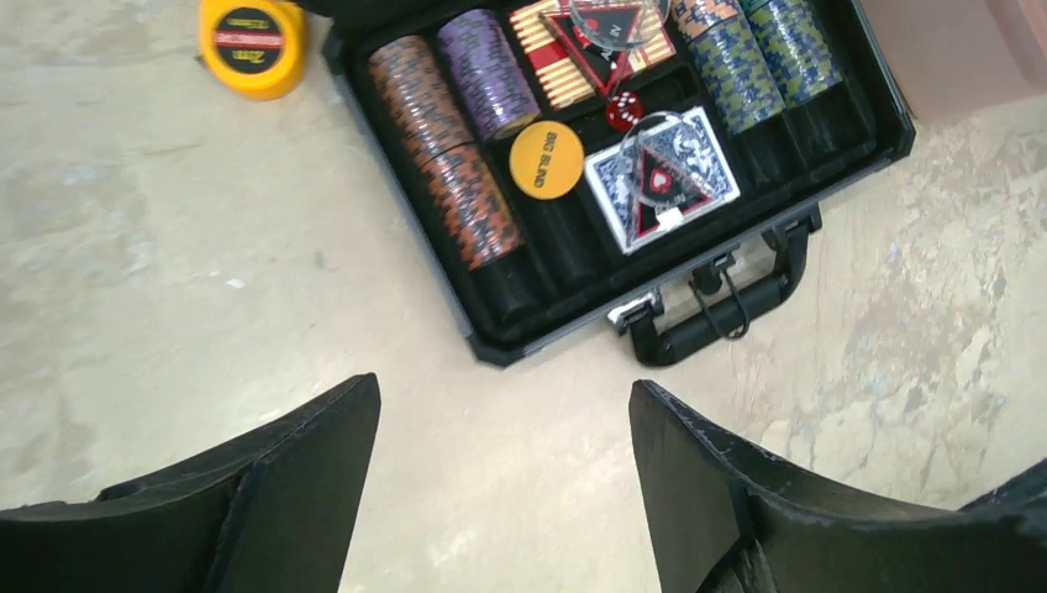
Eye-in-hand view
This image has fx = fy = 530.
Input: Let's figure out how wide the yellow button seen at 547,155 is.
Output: 4.7 cm
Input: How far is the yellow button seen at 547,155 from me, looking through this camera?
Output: 33.7 cm
